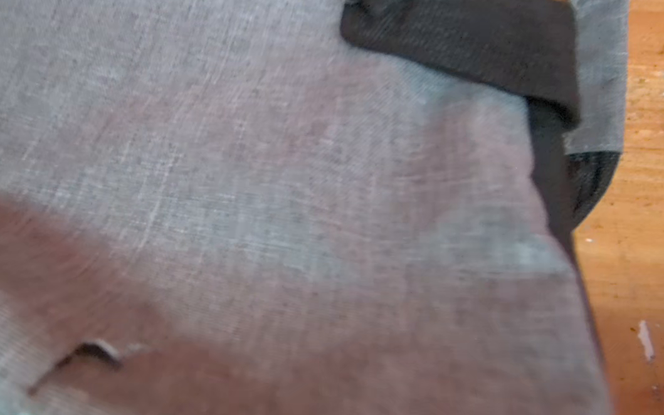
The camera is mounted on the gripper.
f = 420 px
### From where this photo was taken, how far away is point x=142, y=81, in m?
Looks like 0.118 m.

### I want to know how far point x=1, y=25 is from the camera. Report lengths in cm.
Estimated at 11.5 cm.

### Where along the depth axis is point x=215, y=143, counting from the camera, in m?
0.112 m or so.

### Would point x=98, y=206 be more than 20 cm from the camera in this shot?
No.

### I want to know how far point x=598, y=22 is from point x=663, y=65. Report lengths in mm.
I'd say 49 mm.

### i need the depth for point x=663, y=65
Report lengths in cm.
It's roughly 21.8 cm from the lens.

